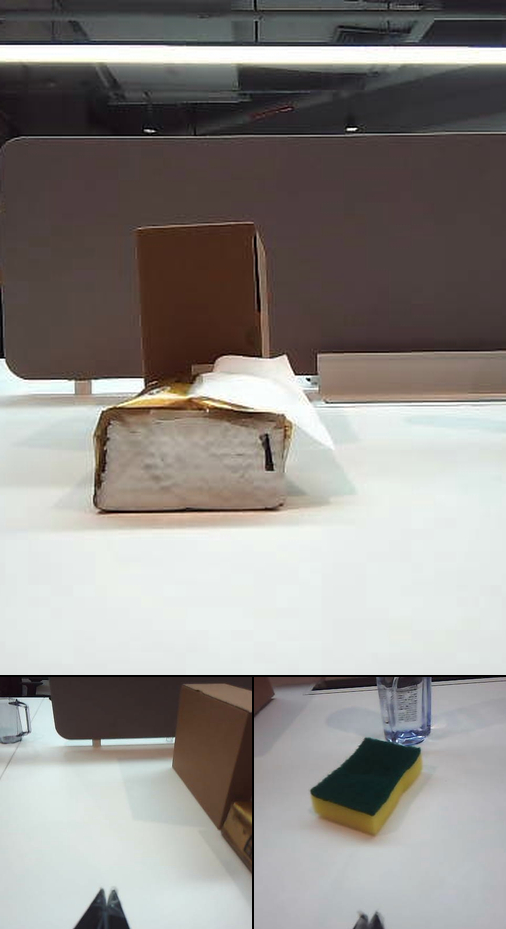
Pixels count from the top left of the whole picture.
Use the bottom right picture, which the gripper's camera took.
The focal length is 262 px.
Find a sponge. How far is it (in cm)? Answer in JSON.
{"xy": [366, 784], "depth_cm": 24.6}
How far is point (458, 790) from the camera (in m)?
0.268
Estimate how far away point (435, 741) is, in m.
0.336
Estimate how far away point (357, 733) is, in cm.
37.0
